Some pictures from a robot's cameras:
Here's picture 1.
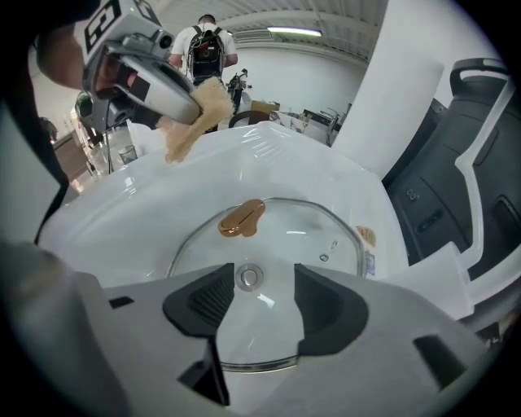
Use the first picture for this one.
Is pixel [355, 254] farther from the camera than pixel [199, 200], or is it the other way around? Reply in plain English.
Pixel [199, 200] is further.
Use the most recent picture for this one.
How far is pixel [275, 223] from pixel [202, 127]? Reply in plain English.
Roughly 0.231 m.
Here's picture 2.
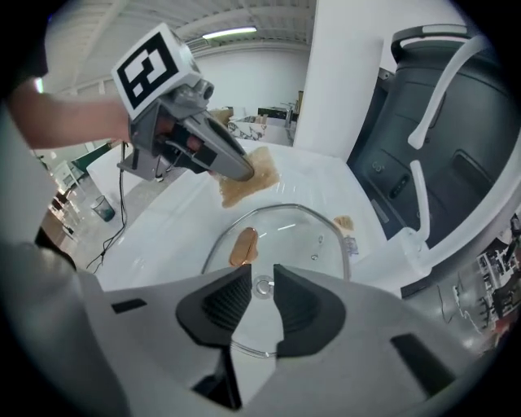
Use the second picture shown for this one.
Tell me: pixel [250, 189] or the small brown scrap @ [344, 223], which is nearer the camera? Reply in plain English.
Pixel [250, 189] sits closer.
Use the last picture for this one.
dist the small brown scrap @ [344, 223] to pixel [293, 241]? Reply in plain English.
I get 0.127 m.
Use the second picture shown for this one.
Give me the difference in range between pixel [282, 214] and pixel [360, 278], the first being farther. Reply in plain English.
About 0.186 m.
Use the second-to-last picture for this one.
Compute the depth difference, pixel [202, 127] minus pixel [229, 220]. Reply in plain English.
Estimated -0.055 m.
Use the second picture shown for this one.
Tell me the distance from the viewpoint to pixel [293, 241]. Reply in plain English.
I'd say 0.289 m.
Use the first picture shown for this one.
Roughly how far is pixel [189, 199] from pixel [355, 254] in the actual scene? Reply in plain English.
Estimated: 0.351 m.
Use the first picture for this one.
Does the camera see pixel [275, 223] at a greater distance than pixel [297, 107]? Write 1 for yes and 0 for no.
0
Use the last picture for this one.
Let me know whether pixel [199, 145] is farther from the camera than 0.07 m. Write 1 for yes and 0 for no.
1
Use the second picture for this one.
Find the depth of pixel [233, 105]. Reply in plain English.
Roughly 3.233 m from the viewpoint.
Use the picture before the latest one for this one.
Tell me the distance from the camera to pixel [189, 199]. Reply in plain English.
I'd say 0.280 m.
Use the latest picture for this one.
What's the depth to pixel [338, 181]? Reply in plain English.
About 0.334 m from the camera.
